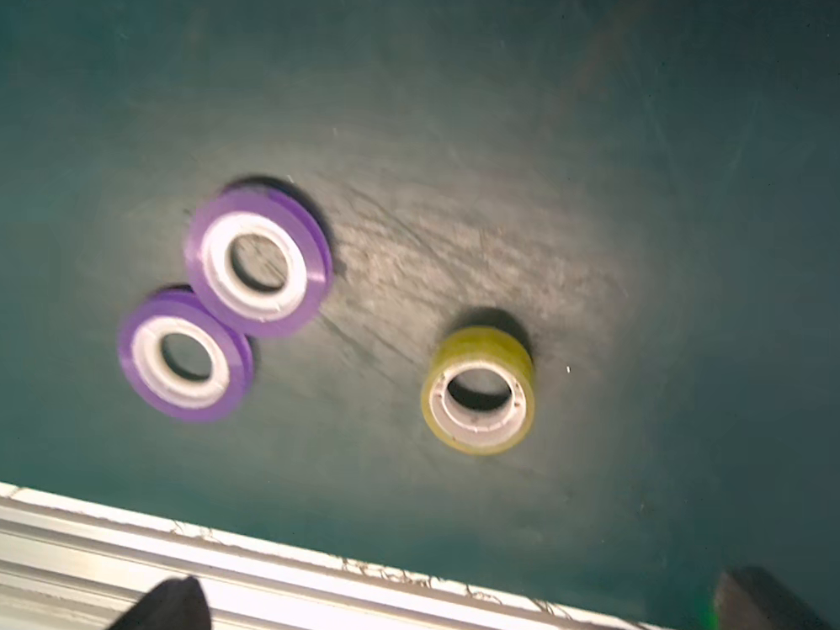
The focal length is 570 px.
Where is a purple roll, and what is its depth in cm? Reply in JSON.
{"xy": [191, 398], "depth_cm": 23.9}
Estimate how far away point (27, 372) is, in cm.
25.0
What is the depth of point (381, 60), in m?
0.183
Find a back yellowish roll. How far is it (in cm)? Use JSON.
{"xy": [482, 433], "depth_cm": 22.3}
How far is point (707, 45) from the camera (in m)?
0.171
